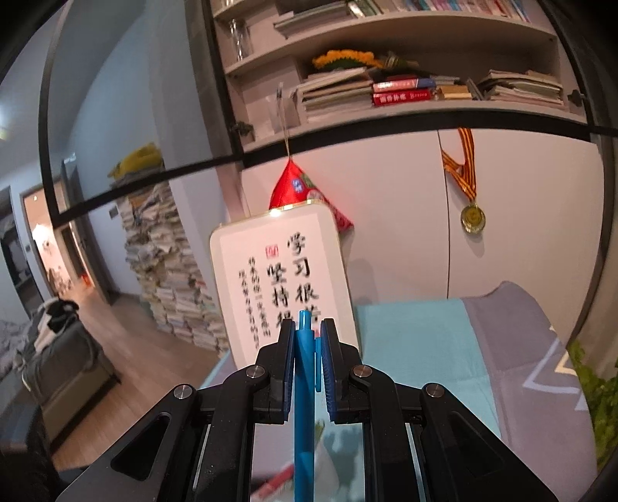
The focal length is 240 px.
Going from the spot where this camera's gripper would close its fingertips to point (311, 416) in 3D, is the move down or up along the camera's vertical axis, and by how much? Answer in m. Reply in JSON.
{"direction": "down", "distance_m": 0.037}

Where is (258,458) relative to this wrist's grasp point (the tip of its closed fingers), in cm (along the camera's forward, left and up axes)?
(8.0, 6.0, -19.7)

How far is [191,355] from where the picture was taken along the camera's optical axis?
1198mm

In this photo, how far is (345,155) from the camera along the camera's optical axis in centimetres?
49.3

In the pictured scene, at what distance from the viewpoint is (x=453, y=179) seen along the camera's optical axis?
42.4 centimetres

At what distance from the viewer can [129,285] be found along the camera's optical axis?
85.28 inches

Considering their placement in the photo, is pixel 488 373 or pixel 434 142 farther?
pixel 434 142

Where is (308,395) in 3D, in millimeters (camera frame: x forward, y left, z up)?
(104, -1, -64)

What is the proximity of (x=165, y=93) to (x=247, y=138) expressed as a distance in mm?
330

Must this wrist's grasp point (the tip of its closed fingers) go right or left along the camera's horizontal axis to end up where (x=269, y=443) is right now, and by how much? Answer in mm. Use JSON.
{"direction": "left", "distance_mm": 48}

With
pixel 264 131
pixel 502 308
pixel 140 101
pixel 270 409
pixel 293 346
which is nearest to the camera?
pixel 270 409

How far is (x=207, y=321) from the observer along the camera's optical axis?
3.567 ft

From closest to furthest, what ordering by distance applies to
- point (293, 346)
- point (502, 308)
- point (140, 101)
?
1. point (293, 346)
2. point (502, 308)
3. point (140, 101)

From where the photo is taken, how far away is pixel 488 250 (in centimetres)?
45.1

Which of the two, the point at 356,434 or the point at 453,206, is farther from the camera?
the point at 453,206

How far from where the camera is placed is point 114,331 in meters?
1.639

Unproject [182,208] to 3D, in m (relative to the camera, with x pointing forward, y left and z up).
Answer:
(0.680, 0.401, 0.178)

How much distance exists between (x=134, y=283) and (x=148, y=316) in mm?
575

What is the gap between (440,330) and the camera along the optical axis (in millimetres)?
329

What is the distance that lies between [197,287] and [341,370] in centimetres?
106.0

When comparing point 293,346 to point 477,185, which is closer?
point 293,346

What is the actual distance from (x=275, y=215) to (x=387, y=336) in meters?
0.257

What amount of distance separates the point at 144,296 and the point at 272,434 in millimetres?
1555

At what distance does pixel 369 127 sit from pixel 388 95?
0.094 meters

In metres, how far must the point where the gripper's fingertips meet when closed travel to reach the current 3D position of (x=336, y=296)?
0.195

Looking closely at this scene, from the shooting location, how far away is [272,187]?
1.960ft

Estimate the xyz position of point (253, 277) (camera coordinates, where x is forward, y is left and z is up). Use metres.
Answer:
(0.335, 0.077, -0.020)
